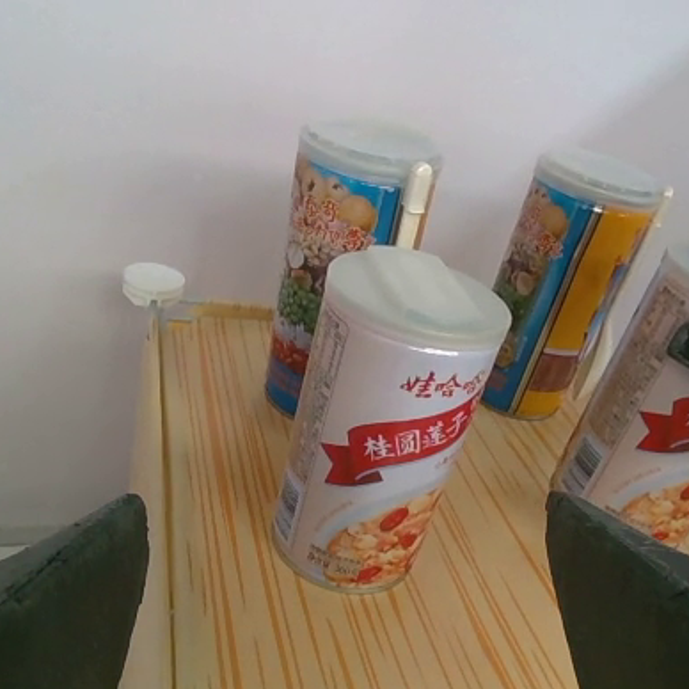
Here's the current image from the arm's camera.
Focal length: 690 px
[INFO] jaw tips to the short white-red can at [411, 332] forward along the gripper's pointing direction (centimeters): 8.0
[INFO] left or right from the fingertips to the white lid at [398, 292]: right
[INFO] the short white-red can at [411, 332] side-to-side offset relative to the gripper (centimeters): 2.0 to the right
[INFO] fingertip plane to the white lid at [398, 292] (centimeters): 10.0
